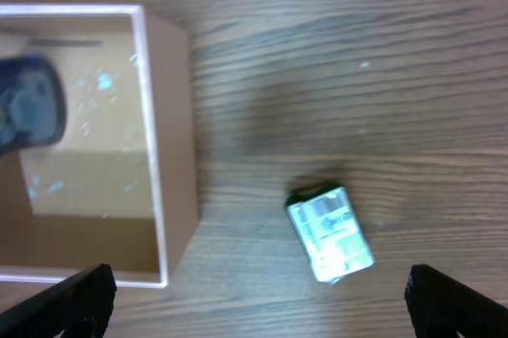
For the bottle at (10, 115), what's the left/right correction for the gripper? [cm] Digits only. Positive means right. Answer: -18.7
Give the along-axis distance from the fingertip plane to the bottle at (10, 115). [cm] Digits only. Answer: 15.4
